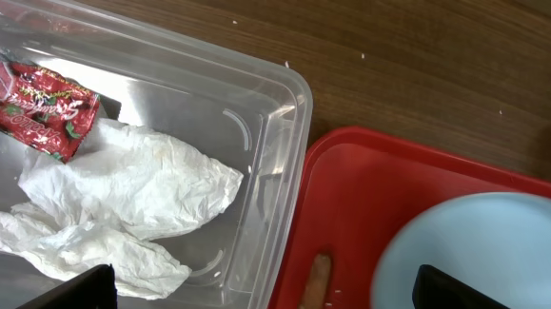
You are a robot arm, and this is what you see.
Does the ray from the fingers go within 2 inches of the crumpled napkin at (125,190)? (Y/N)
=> N
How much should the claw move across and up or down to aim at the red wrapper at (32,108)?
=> About 6.8 inches to the left and 0.6 inches up.
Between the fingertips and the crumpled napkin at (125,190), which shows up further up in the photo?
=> In the photo, the crumpled napkin at (125,190) appears further up.
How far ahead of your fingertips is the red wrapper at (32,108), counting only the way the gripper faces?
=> Looks like 6.0 inches.
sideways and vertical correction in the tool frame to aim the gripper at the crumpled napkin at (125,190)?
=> The sideways and vertical offset from the gripper's axis to the crumpled napkin at (125,190) is 4.1 inches to the left and 1.6 inches down.
